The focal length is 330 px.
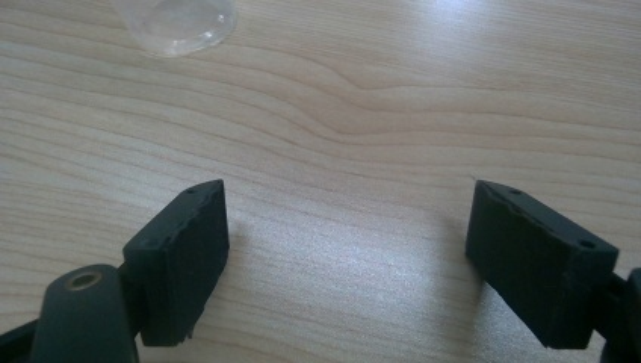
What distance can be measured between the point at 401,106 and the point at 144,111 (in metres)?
0.103

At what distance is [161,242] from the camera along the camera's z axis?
0.203ft

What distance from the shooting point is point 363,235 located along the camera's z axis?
4.20 inches

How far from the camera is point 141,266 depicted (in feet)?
0.199

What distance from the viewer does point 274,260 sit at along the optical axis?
0.336ft

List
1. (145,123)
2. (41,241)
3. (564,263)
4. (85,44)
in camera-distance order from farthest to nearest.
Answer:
(85,44) > (145,123) > (41,241) > (564,263)

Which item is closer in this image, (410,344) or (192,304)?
(192,304)

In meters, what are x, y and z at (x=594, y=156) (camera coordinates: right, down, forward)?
(0.102, -0.009, 0.121)

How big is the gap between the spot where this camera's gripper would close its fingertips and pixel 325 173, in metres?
0.013

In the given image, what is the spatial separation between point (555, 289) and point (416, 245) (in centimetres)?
4.5

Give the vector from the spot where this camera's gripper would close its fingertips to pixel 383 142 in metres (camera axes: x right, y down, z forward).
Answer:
(0.015, -0.021, 0.012)

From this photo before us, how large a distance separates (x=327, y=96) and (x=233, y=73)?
4.2 centimetres

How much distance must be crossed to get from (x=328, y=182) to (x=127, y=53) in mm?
111

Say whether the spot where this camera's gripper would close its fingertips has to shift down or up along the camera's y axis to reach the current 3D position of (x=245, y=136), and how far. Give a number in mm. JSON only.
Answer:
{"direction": "up", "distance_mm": 23}

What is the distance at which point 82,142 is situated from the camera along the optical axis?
0.405 feet

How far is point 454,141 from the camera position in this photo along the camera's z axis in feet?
0.408

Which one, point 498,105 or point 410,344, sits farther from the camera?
point 498,105

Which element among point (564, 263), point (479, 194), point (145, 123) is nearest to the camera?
point (564, 263)

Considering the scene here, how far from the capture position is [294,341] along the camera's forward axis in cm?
9.2

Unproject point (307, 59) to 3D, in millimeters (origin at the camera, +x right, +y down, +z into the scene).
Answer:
(-5, -53, 145)

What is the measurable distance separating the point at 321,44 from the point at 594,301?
13.2cm

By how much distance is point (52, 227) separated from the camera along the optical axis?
4.23 inches

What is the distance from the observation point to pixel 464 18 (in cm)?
15.8

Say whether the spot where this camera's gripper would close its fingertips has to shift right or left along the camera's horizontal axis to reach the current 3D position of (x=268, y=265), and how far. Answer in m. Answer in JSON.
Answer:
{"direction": "left", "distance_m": 0.025}

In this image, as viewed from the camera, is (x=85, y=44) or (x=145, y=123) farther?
(x=85, y=44)

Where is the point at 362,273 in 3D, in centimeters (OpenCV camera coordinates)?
(1.3, 2.8, 10.1)

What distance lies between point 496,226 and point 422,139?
0.053 metres
